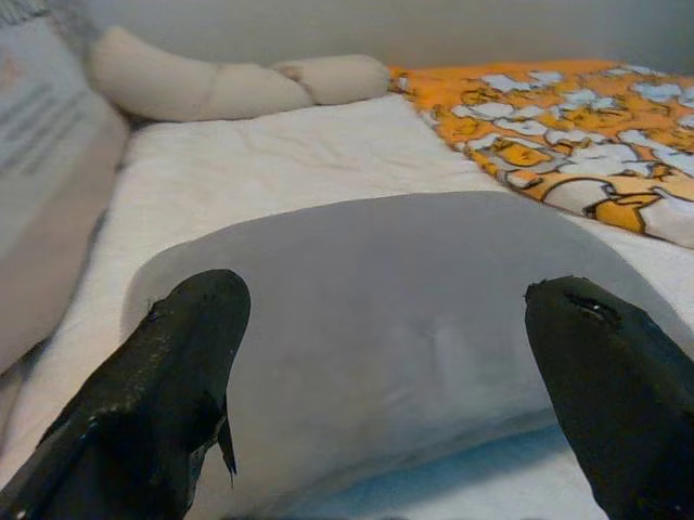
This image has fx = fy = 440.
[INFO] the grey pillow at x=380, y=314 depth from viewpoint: 26.5 cm
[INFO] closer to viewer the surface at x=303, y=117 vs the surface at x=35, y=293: The surface at x=35, y=293
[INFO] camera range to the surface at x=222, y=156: 81.8 cm
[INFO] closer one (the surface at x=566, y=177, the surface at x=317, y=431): The surface at x=317, y=431
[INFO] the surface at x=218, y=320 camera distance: 8.3 cm
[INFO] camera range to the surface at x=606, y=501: 7.4 cm
